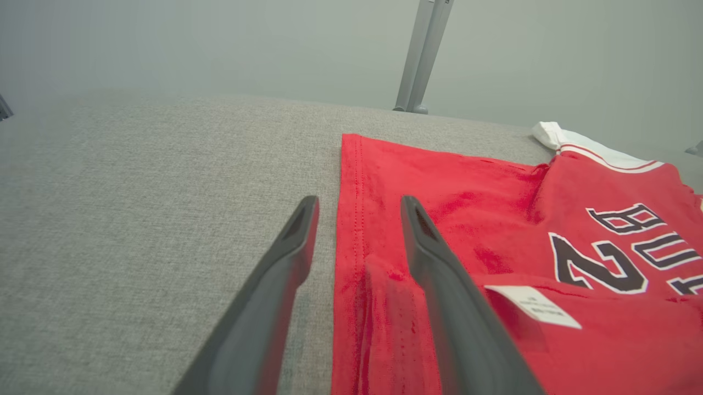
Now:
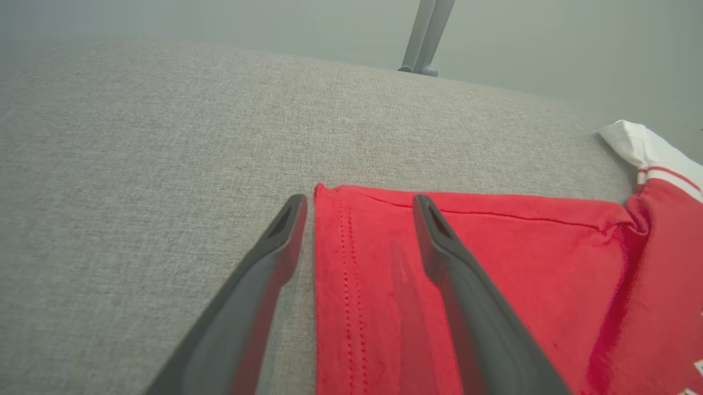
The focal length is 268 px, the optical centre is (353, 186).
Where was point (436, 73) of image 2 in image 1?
[426, 111]
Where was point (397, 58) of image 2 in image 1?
[390, 101]
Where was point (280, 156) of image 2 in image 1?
[292, 172]
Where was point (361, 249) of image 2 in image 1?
[354, 234]
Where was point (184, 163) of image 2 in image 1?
[221, 178]
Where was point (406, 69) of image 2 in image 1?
[399, 109]
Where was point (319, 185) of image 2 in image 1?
[322, 193]
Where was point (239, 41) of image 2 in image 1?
[252, 90]
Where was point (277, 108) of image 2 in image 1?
[289, 139]
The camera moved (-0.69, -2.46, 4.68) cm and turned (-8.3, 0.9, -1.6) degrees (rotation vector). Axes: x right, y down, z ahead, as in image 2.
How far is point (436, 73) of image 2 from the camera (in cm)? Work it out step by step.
In image 1: (426, 111)
Lens distortion: small
Without the rotation = (426, 111) rotated by (8.3, -0.9, 1.6) degrees = (428, 70)
Parallax in x = 428 − 436 = -8 px, too small to triangulate
Estimated depth ≈ 62.4 cm
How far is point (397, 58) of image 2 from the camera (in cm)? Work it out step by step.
In image 1: (390, 101)
Lens distortion: small
Without the rotation = (390, 101) rotated by (8.3, -0.9, 1.6) degrees = (391, 57)
Parallax in x = 391 − 397 = -6 px, too small to triangulate
Estimated depth ≈ 58.5 cm
